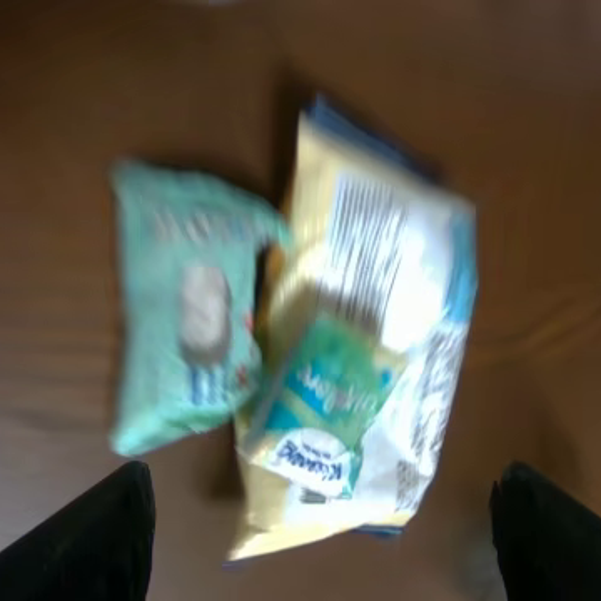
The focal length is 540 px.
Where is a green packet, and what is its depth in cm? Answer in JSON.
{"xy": [328, 391], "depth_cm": 23.3}
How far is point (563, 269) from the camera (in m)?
0.432
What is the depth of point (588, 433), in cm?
47.6
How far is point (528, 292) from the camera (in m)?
0.410
